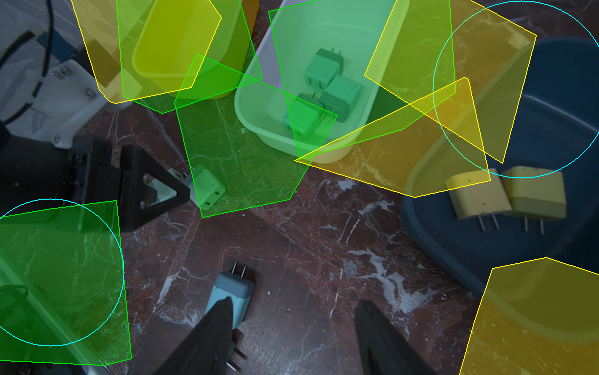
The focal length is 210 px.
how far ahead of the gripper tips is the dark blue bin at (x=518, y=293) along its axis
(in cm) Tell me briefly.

The dark blue bin at (x=518, y=293): 8.1 cm.

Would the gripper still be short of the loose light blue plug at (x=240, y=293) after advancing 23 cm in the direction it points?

no

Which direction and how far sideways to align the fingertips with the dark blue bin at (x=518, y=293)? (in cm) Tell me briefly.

Approximately 22.0 cm to the right.

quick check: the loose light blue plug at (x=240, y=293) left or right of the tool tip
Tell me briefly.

Left, as far as I can tell.

